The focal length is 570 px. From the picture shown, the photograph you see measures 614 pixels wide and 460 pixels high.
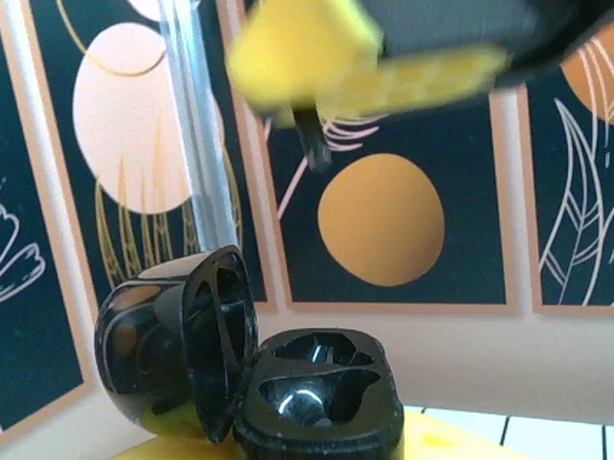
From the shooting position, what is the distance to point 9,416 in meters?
0.57

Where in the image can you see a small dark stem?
[316,149]

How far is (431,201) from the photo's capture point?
72.3cm

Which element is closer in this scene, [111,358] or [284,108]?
[111,358]

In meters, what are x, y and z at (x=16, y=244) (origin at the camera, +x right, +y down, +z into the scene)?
(-0.299, 0.015, 0.584)

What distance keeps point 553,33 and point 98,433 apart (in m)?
0.68

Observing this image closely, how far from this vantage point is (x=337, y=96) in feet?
0.47

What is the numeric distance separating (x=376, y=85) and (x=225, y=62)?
706mm

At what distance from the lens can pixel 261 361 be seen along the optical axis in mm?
84

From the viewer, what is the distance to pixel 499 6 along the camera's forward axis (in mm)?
119

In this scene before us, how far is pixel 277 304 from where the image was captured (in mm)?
862

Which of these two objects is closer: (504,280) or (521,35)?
(521,35)

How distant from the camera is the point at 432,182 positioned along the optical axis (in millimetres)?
716

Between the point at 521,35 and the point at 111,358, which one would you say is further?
the point at 521,35

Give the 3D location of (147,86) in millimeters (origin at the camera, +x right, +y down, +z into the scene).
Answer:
(-215, -193, 768)

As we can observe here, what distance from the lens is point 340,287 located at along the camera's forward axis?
809 millimetres

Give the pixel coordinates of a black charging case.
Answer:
(316, 419)

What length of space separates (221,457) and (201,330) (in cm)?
1.8

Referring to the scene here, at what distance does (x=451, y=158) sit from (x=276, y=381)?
65.5 cm
